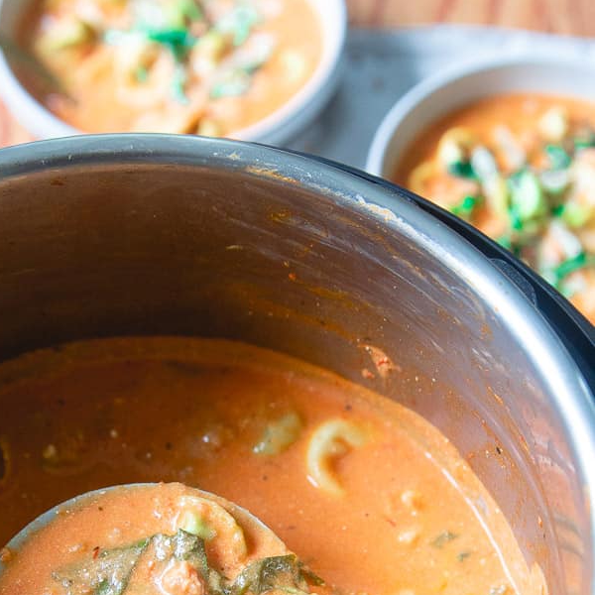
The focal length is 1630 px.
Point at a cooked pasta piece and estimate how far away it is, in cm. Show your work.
Location: (331, 452)
Endpoints: (318, 488), (344, 419)
Size in the image = √((344 − 318)² + (488 − 419)²) = 74 px
True size ≈ 2.1 cm
Distance = focal length × true size / size in the image = 1630 × 2.1 / 74 = 46.3 cm
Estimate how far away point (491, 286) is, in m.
0.388
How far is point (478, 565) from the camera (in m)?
0.454
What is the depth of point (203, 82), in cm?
59.2
